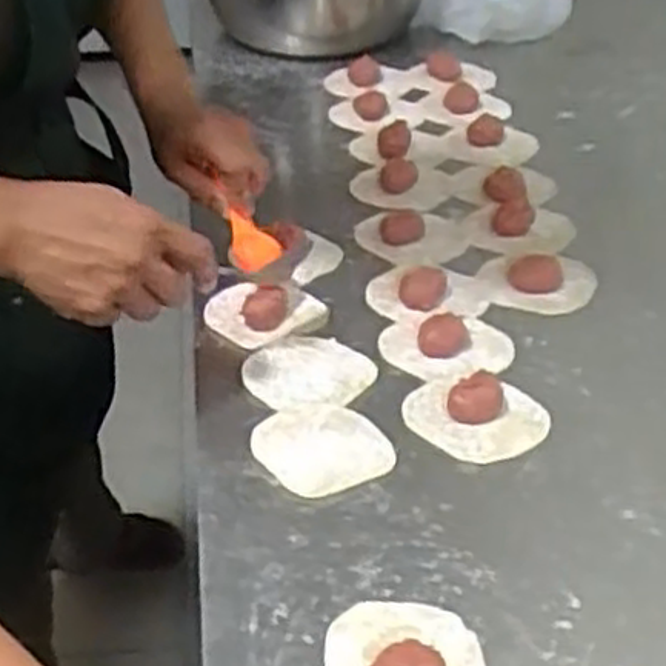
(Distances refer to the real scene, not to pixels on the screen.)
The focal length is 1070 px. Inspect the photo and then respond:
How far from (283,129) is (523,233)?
305 mm

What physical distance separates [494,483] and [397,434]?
68mm

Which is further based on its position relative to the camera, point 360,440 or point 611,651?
point 360,440

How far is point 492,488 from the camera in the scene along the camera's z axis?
0.660 m

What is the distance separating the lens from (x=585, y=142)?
993mm

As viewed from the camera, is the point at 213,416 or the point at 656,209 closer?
the point at 213,416

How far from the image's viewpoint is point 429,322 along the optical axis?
760 millimetres

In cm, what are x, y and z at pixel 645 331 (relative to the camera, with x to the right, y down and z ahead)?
(22.5, -0.1, 79.1)

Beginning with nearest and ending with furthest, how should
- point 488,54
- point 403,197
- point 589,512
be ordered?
point 589,512
point 403,197
point 488,54

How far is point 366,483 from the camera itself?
0.653m

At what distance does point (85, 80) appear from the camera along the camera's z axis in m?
0.872

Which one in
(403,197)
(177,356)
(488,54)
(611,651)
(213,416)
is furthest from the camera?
(177,356)

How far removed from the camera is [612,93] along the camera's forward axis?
43.81 inches

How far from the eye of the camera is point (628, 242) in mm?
854

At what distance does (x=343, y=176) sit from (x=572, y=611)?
0.528 meters

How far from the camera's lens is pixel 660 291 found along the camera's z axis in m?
0.822

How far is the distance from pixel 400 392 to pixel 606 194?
1.044ft

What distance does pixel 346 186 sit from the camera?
97.7cm

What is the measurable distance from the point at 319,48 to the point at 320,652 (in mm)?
783

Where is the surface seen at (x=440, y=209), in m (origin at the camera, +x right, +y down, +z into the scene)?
(0.092, -0.106, 0.927)

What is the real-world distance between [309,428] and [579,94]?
581 mm

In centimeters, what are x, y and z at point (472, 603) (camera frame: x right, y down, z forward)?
(7.5, 14.5, 58.6)
